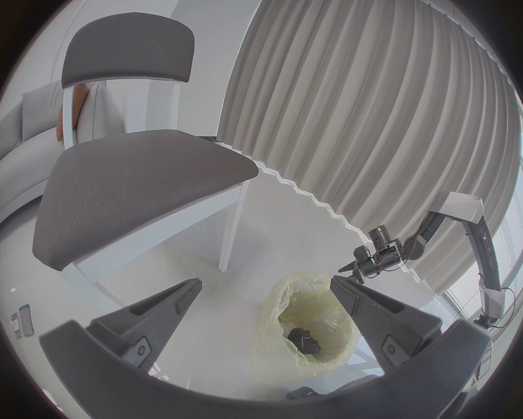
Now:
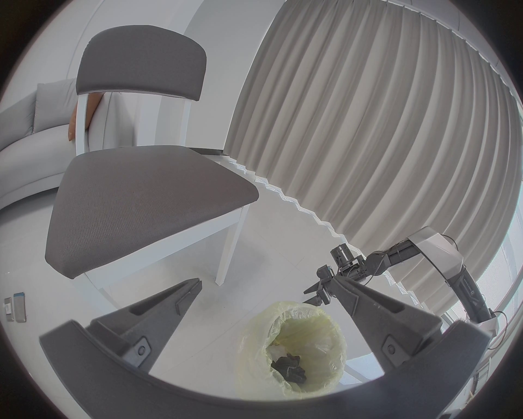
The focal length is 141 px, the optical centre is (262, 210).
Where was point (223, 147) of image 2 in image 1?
[216, 134]
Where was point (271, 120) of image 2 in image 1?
[264, 103]
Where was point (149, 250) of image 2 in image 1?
[144, 233]
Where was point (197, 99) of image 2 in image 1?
[186, 80]
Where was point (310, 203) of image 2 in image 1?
[308, 185]
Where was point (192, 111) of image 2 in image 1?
[182, 96]
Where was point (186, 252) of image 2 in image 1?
[187, 241]
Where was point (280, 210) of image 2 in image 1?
[278, 193]
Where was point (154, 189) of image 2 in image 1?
[146, 167]
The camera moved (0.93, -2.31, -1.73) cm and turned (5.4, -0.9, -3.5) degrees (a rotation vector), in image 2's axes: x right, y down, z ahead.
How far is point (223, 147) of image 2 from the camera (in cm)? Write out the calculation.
In image 1: (216, 134)
Lens distortion: too large to triangulate
Depth by eye ≈ 202.4 cm
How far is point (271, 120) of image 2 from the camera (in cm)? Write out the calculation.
In image 1: (264, 103)
Lens distortion: too large to triangulate
Depth by eye ≈ 148.1 cm
